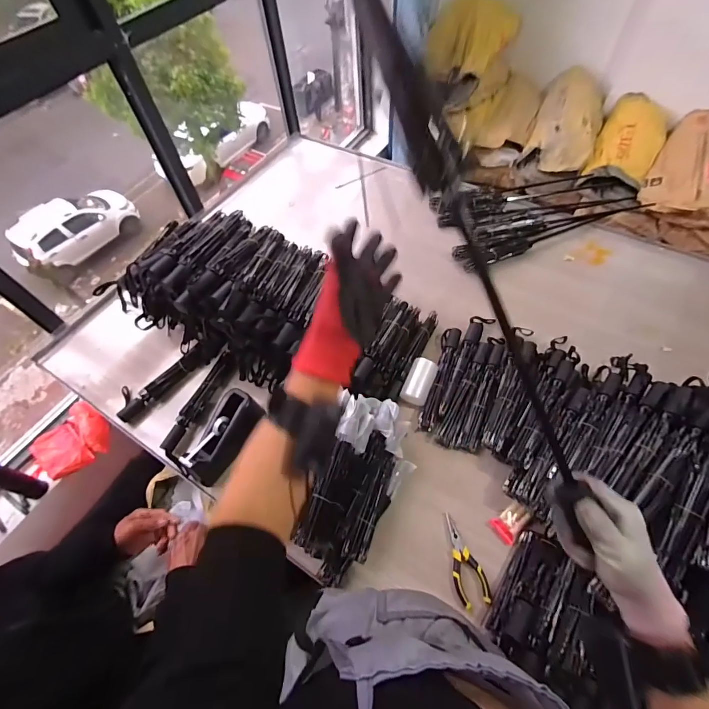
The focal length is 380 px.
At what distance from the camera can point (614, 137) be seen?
190.8 centimetres

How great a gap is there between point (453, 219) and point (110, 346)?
113.8 cm

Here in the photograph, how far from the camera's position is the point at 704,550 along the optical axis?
21.72 inches

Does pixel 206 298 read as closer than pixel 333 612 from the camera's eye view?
No

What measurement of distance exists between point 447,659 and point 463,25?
99.28 inches

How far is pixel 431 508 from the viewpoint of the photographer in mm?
770

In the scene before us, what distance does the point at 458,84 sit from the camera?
6.085 ft

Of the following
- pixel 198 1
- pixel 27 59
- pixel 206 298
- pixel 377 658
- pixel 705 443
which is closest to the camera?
pixel 377 658

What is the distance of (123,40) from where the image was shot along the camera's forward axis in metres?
1.012

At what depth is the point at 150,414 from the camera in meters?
0.949

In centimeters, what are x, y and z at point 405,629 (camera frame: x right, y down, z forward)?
(5.8, 31.0, 42.6)

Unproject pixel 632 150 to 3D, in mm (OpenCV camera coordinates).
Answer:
(1332, -976, 1814)

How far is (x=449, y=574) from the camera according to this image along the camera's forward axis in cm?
71.6

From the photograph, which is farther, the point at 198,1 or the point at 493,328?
the point at 198,1

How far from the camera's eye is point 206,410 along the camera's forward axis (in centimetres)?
92.5

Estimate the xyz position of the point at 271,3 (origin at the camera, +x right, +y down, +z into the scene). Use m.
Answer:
(-0.281, -1.185, 1.278)

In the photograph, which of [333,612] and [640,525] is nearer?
[640,525]

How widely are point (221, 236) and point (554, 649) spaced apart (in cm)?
101.4

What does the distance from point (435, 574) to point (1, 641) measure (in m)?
0.687

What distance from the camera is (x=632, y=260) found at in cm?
110.3

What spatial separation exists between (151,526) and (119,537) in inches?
2.37

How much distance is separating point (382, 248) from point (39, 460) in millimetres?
1424

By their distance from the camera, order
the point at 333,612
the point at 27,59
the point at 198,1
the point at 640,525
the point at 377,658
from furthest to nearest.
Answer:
the point at 198,1 > the point at 27,59 > the point at 333,612 > the point at 640,525 > the point at 377,658
